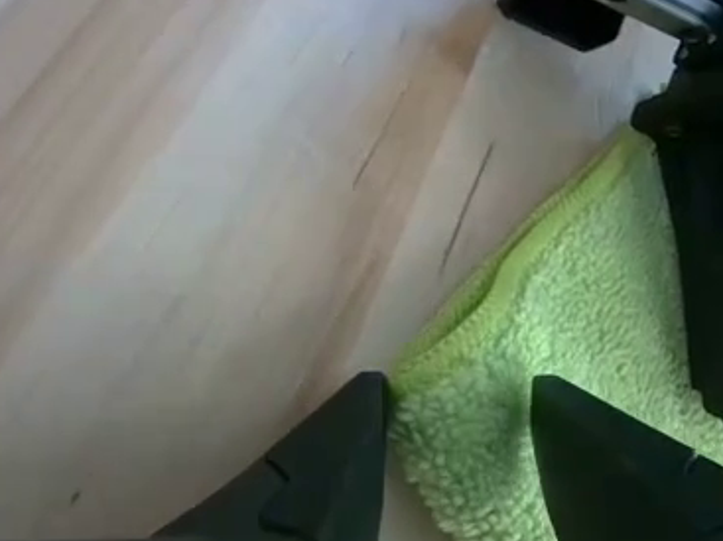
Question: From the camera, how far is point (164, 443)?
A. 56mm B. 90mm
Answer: B

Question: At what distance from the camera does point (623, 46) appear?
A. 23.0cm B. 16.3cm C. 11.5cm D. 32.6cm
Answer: B

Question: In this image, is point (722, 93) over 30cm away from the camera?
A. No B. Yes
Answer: A

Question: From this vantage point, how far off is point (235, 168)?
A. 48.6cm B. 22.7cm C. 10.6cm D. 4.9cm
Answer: C

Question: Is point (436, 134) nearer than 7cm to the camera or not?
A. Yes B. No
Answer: B

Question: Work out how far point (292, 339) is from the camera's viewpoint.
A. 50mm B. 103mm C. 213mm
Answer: B

